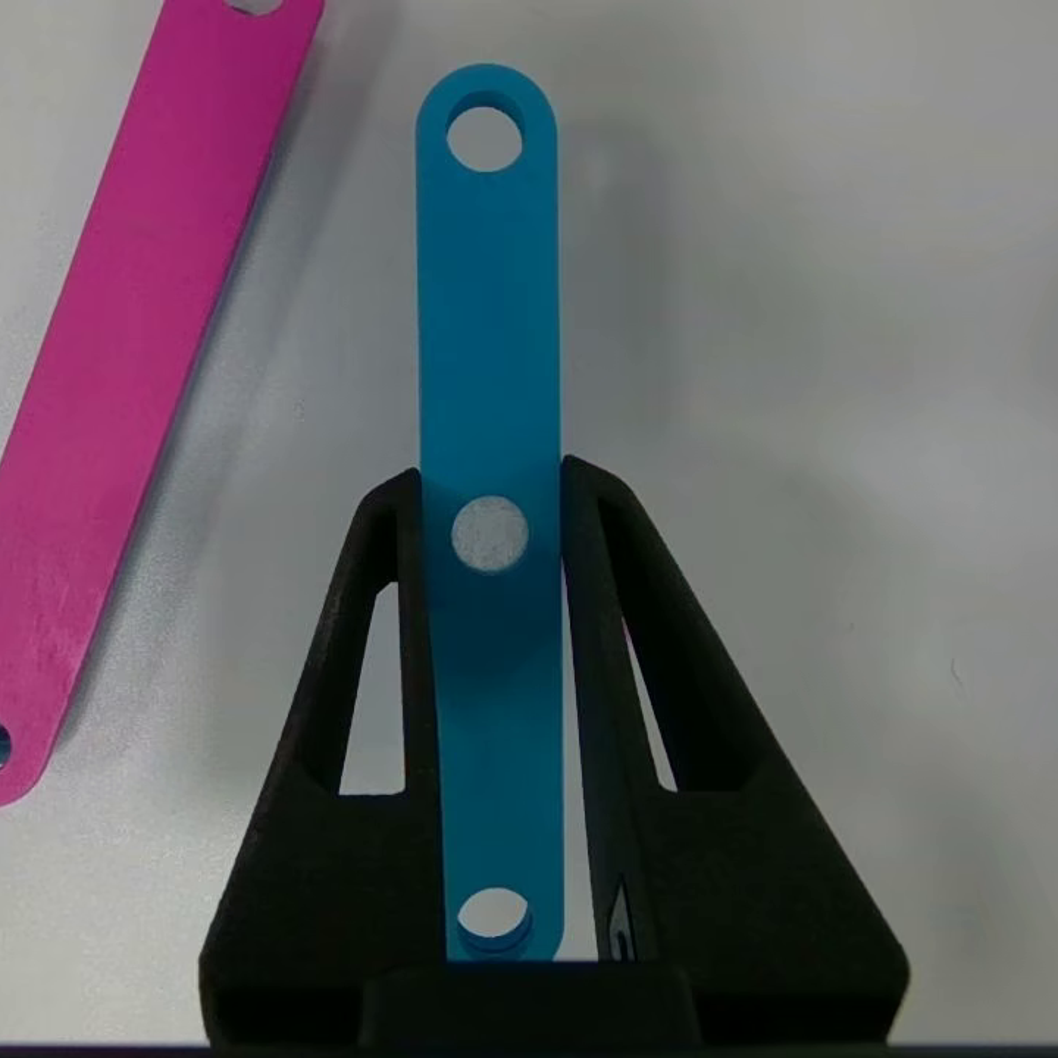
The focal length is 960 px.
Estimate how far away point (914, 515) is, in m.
0.158
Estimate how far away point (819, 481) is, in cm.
15.6
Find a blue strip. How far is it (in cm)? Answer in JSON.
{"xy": [490, 368], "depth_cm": 12.3}
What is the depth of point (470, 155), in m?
0.145
